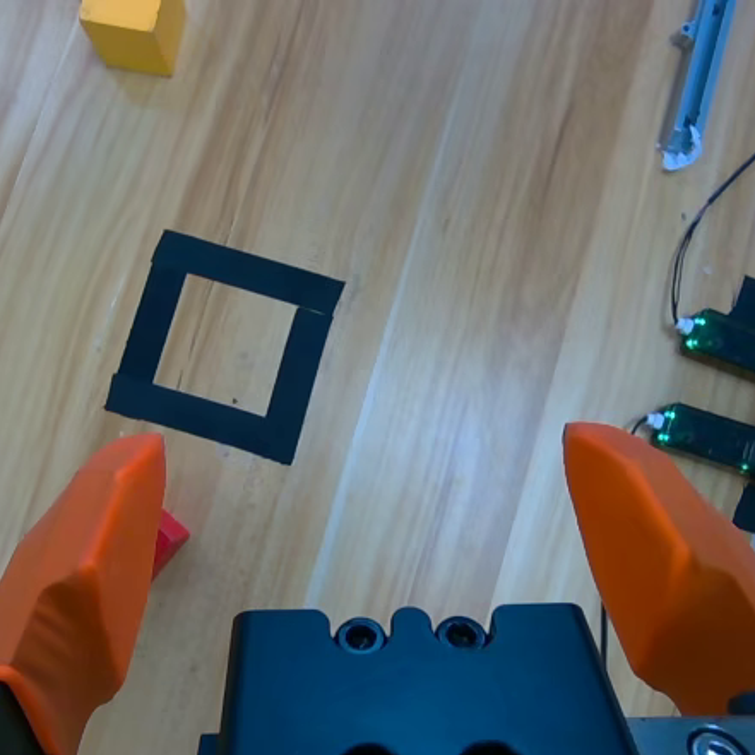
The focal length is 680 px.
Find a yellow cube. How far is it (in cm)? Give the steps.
Pixel: (134, 33)
Edges: (89, 39), (182, 39)
Size in the image = 182 - 89 = 93 px
Real size ≈ 4.9 cm
Depth = focal length * real size / size in the image = 680 * 4.9 / 93 = 35.8 cm
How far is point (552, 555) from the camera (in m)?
0.34
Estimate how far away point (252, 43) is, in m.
0.37
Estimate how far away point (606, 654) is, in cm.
33.7
